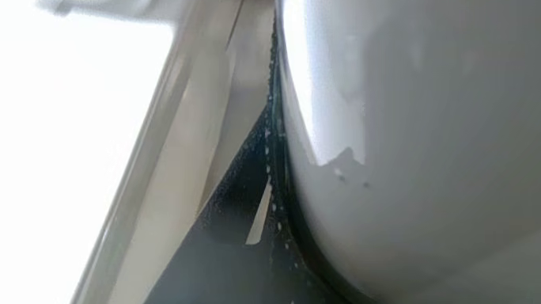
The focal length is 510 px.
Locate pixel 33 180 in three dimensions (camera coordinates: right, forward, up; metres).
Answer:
(-0.084, 0.203, -0.010)

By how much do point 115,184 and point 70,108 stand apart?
33 millimetres

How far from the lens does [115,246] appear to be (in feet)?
0.703

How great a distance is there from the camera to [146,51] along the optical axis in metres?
0.214

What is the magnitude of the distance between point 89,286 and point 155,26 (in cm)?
10.3

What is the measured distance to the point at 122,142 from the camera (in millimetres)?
208

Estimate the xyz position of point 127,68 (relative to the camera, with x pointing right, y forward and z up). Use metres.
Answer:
(-0.055, 0.212, 0.033)

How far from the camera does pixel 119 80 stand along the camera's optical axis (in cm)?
21.1

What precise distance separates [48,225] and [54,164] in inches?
0.87

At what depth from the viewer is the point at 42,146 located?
0.204 meters

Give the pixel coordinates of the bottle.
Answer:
(523, 76)

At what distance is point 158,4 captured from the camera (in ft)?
0.710

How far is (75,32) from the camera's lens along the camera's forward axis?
21.2 centimetres

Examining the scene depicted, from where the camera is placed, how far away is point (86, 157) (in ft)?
0.673

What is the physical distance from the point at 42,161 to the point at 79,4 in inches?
2.48
